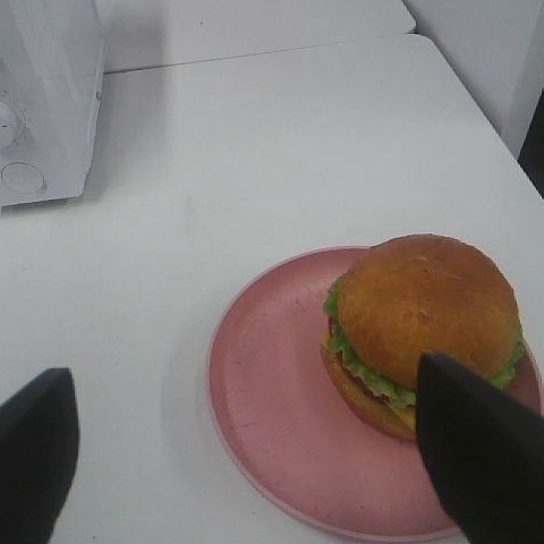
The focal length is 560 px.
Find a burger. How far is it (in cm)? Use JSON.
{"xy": [423, 330], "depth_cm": 31.1}
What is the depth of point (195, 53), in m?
0.717
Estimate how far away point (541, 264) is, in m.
0.452
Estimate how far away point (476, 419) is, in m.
0.093
